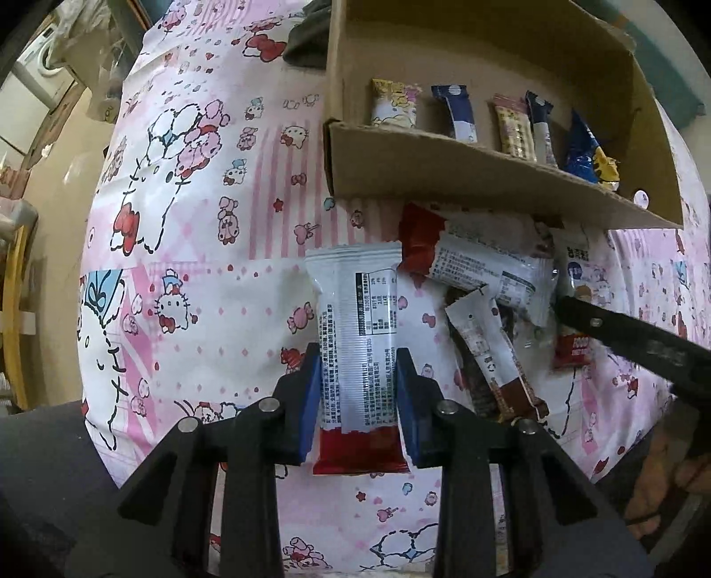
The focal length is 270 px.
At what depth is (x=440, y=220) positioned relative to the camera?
0.150m

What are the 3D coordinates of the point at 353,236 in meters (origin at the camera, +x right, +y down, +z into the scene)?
(-0.002, -0.028, 0.158)

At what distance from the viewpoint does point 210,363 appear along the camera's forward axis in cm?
13.8

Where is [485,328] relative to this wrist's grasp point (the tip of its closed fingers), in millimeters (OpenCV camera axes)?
(69, -11, 4)

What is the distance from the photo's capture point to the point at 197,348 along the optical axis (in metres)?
0.138

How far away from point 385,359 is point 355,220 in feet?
0.287

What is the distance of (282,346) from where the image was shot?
0.144 metres

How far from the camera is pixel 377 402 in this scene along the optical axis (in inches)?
4.14

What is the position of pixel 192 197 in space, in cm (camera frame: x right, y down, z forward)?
(-10.8, -5.7, 14.9)

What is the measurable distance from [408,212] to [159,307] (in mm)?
164

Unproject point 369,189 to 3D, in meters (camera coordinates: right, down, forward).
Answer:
(0.007, -0.051, 0.142)

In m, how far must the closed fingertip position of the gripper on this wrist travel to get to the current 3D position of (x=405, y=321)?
0.039

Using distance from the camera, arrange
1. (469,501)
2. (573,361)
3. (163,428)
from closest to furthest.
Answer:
(469,501) < (163,428) < (573,361)

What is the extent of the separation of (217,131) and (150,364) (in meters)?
0.171

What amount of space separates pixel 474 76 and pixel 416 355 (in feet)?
0.736

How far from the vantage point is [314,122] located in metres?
0.170

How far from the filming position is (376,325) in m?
0.109

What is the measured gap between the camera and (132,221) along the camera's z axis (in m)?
0.147

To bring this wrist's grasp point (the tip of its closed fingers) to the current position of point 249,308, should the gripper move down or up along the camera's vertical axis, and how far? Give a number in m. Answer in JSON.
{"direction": "up", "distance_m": 0.022}

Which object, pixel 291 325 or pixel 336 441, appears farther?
pixel 291 325

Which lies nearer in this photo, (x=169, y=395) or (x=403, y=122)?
(x=169, y=395)

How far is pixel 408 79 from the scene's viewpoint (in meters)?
0.161

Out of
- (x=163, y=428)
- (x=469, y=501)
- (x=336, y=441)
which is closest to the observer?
(x=469, y=501)

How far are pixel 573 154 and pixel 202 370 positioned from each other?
1.049ft

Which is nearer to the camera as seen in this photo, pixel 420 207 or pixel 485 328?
pixel 485 328

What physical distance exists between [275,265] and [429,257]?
8.6cm

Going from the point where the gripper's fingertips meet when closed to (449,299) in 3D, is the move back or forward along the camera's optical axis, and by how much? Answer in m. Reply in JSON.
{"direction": "forward", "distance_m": 0.027}
